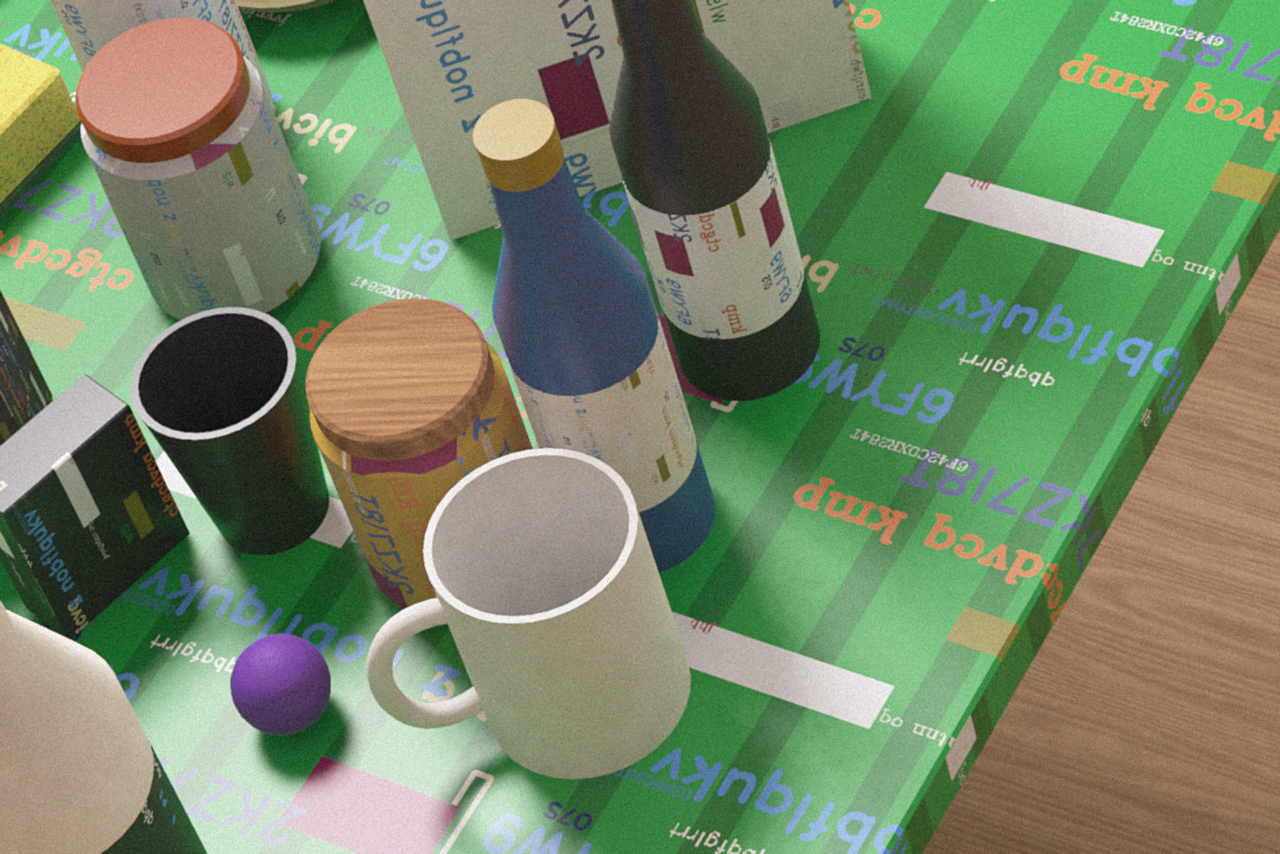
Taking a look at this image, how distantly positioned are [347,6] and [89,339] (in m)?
0.213

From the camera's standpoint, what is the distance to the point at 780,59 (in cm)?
173.4

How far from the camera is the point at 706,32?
1712 mm

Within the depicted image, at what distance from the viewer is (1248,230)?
65.98 inches

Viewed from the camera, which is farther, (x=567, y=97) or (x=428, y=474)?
(x=567, y=97)

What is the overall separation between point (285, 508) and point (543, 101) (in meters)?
0.210

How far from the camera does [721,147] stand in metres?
1.565

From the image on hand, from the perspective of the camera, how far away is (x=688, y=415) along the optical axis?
1.601 m

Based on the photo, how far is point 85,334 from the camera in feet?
5.816

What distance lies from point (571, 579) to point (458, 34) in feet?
0.787

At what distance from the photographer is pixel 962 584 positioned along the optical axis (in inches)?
62.57

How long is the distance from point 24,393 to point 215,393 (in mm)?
89

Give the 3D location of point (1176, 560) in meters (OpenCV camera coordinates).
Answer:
(0.363, 0.090, 2.750)

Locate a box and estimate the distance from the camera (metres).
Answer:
(82, 507), 1.631 metres

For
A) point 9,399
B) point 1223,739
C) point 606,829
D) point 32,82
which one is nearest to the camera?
point 606,829

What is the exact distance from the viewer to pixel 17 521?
1.607m

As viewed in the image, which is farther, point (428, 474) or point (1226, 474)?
point (1226, 474)

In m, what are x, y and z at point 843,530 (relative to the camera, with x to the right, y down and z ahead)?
(0.081, 0.041, 1.618)

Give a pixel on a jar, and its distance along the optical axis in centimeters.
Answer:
(196, 168), 168.0 centimeters
